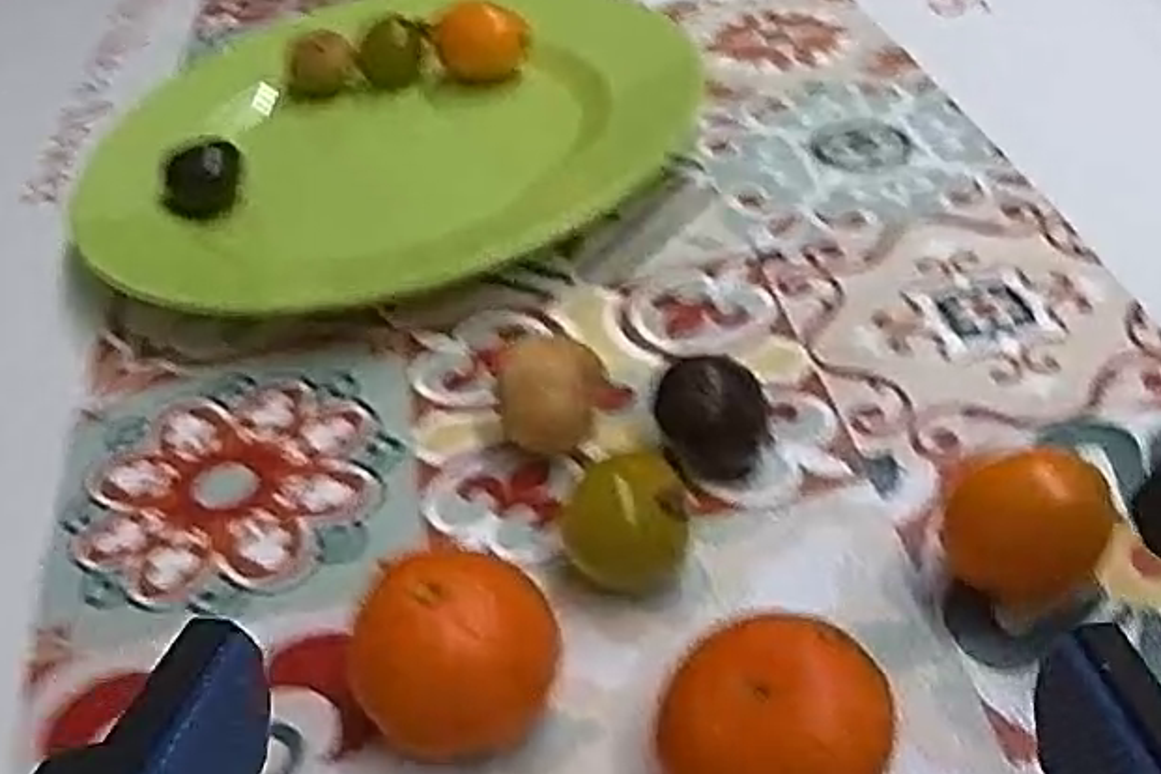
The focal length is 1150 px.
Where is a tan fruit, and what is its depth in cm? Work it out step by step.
Pixel: (548, 391)
Opposite edges: (542, 454), (553, 333)
Span in the image = sqrt((553 - 542)**2 + (454 - 333)**2) = 121 px
Real span ~ 2.7 cm
Depth = focal length * real span / span in the image = 1150 * 2.7 / 121 = 25.7 cm
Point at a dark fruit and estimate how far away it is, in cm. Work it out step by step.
Pixel: (713, 415)
Opposite edges: (707, 353), (715, 488)
Span in the image = sqrt((715 - 707)**2 + (488 - 353)**2) = 135 px
Real span ~ 3.0 cm
Depth = focal length * real span / span in the image = 1150 * 3.0 / 135 = 25.6 cm
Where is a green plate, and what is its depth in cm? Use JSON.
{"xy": [479, 182], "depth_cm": 36.4}
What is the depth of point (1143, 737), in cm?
9.3
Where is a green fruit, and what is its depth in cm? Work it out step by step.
Pixel: (623, 522)
Opposite edges: (599, 461), (648, 596)
Span in the image = sqrt((648 - 599)**2 + (596 - 461)**2) = 144 px
Real span ~ 2.9 cm
Depth = focal length * real span / span in the image = 1150 * 2.9 / 144 = 23.2 cm
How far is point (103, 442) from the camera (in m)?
0.29
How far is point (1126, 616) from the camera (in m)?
0.21
